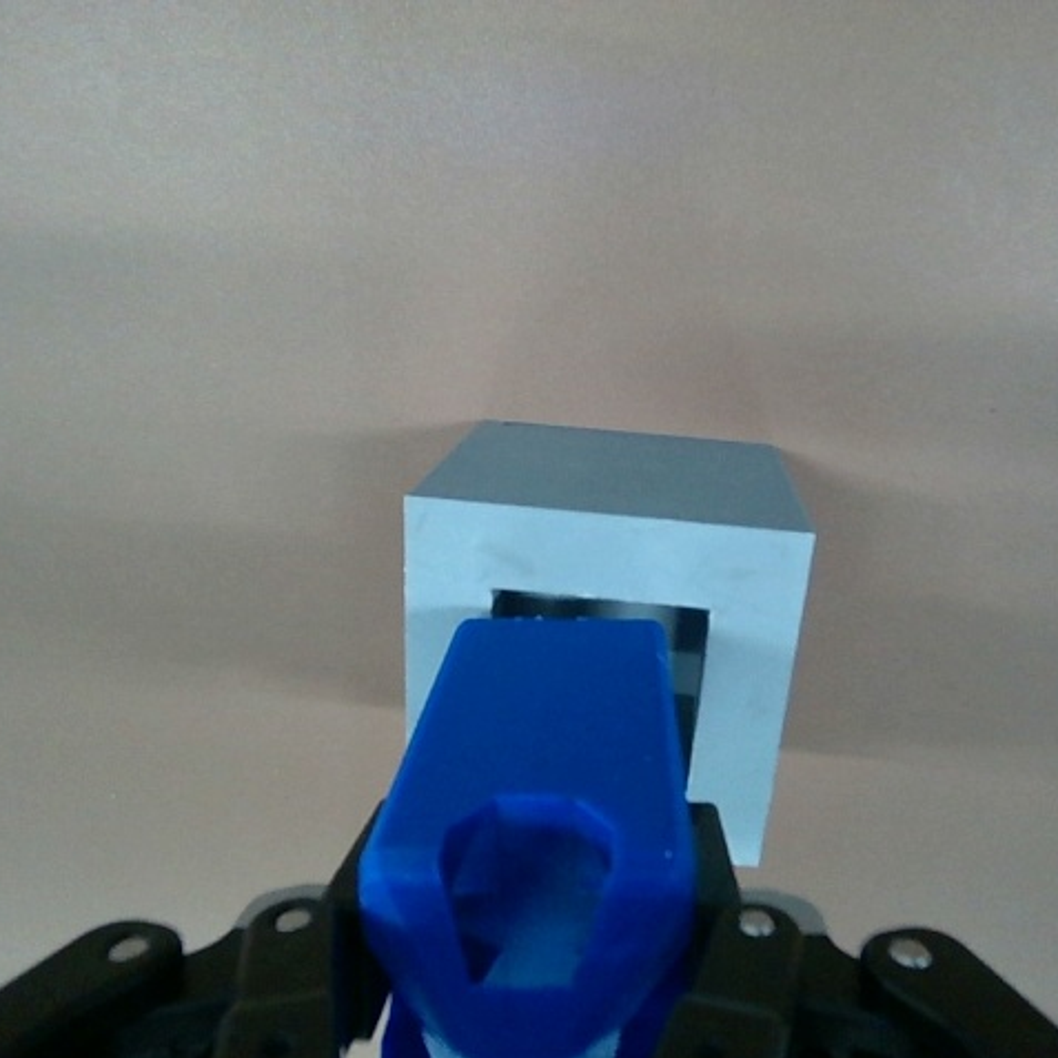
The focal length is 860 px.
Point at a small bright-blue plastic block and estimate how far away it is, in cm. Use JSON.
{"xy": [526, 875], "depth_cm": 12.8}
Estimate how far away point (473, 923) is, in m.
0.122
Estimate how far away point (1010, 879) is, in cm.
30.7
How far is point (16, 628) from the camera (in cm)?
29.4
